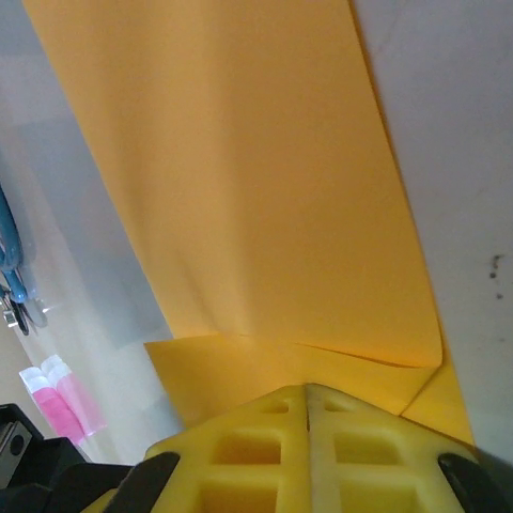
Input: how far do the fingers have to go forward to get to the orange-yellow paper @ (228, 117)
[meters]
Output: 0.010 m
